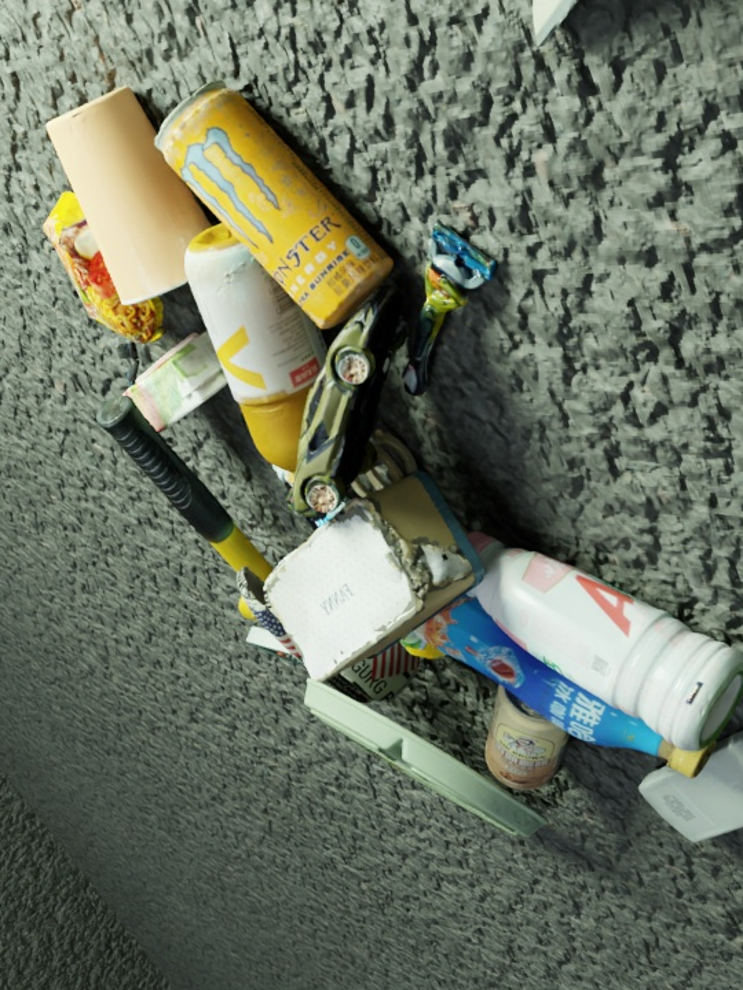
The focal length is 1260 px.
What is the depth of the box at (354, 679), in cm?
102.1
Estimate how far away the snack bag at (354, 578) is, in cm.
94.3
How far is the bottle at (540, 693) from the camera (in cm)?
84.1
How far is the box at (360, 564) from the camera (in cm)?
84.2
